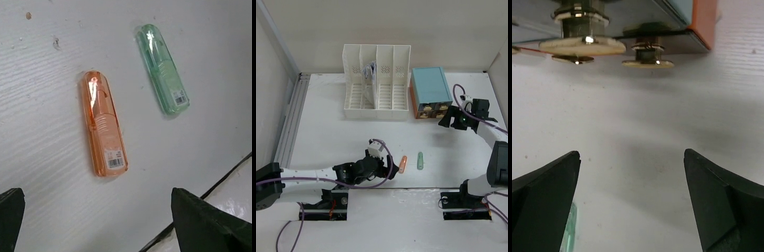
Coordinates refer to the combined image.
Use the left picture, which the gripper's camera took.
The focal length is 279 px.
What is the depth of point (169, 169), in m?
0.258
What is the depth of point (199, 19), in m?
0.297
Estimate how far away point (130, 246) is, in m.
0.232
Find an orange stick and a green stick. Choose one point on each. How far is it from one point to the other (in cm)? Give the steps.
Orange stick: pixel (104, 125), depth ≈ 21.6 cm
Green stick: pixel (163, 69), depth ≈ 25.0 cm
Difference across the image ≈ 7.6 cm
Depth difference = 25.0 − 21.6 = 3.4 cm
Total distance = √(difference across the image² + depth difference²) = √(7.6² + 3.4²) = 8.3 cm
